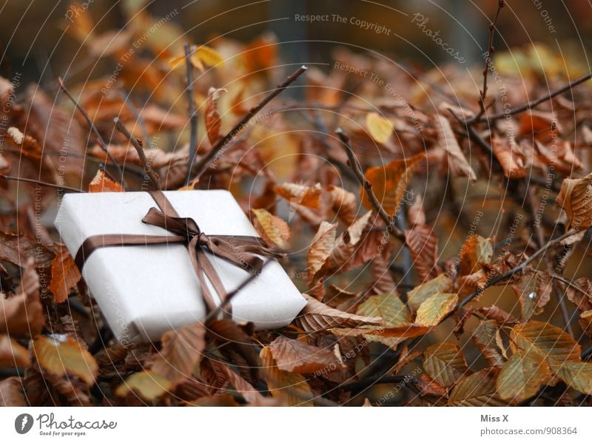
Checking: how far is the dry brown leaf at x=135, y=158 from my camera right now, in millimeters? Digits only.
749
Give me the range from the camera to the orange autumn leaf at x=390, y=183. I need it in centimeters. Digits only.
70
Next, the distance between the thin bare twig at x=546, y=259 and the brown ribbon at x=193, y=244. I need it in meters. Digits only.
0.29
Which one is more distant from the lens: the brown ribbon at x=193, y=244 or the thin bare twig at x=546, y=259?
thin bare twig
